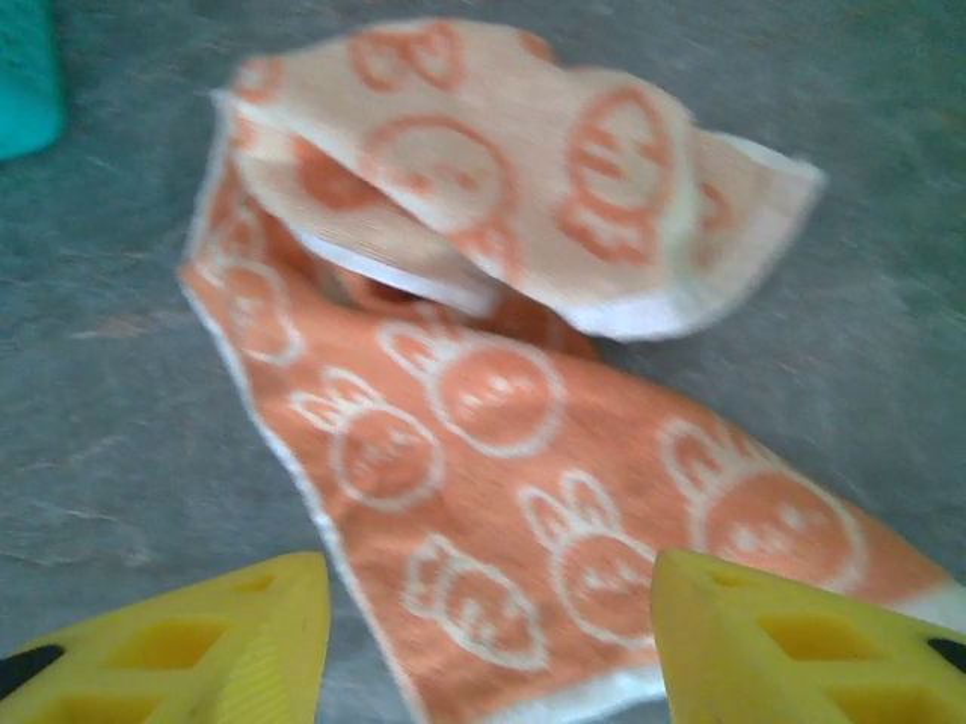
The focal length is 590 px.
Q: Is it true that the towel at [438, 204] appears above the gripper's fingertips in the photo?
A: Yes.
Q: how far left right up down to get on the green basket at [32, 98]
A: 186 mm left, 63 mm up.
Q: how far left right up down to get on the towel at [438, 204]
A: 16 mm left, 35 mm up.
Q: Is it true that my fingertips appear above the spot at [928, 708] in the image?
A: Yes.
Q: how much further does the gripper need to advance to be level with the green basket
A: Around 191 mm.
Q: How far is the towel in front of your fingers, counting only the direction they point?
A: Around 116 mm.
